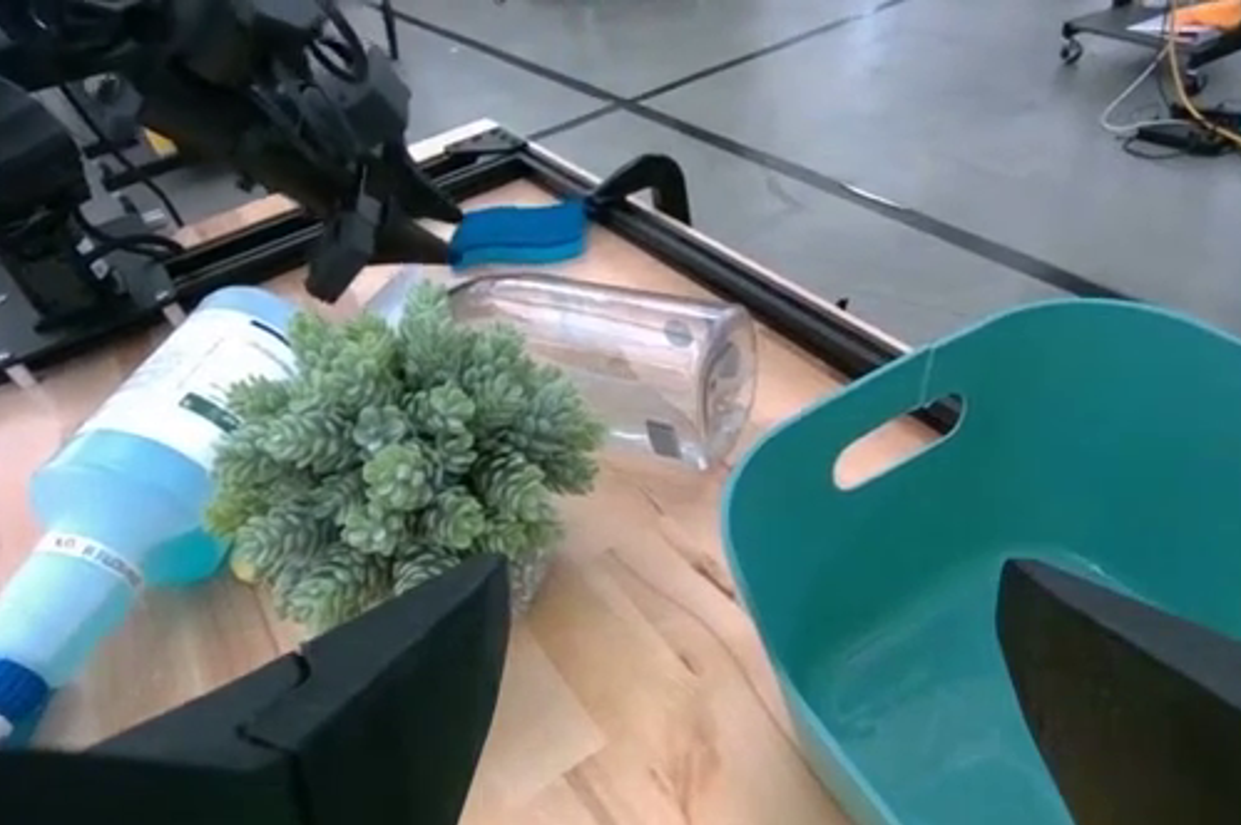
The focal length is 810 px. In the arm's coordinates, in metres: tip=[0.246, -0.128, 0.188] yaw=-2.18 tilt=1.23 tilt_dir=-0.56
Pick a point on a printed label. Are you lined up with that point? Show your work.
Printed label: at (65, 545)
Spot straight below the gripper: below the picture
Gap right in the picture: about -0.300 m
Gap up in the picture: about 0.169 m
Picture right, in the arm's axes = (cos(yaw), sin(yaw)) = (cos(-2.18), sin(-2.18)) = (-0.572, -0.820)
Picture up, in the arm's axes = (-sin(yaw), cos(yaw)) = (0.820, -0.572)
Move = gap right * picture right + gap up * picture up = -0.300 * (-0.572, -0.820) + 0.169 * (0.820, -0.572) = (0.310, 0.149) m
New position = tip + move = (0.246, -0.128) + (0.310, 0.149) = (0.556, 0.021) m
Length of the move = sqrt(0.310^2 + 0.149^2) = 0.344 m
Lined up (within 0.02 m)? 0.344 >= 0.02, so no
